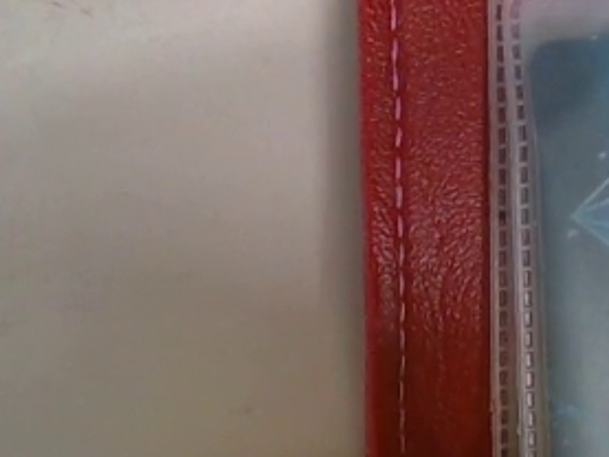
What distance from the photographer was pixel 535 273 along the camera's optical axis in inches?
3.58

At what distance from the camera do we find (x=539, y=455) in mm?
93

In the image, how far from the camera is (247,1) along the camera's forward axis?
8.6cm

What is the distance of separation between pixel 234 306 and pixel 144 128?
2.0cm

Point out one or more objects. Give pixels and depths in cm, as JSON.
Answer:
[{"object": "card holder", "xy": [427, 209], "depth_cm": 8.9}, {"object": "bench", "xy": [18, 102], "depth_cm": 8.5}]

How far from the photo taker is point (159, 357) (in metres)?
0.089

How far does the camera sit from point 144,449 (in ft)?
0.294

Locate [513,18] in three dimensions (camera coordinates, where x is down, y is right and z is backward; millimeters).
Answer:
(-22, 22, -87)

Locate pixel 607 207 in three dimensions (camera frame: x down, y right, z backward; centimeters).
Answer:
(-0.2, 3.3, -9.1)

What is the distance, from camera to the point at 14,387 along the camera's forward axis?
0.287 feet

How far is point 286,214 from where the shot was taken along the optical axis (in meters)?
0.089

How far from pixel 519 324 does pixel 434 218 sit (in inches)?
0.59

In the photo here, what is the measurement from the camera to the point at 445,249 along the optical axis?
0.294 feet

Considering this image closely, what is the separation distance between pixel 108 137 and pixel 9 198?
1.1 centimetres
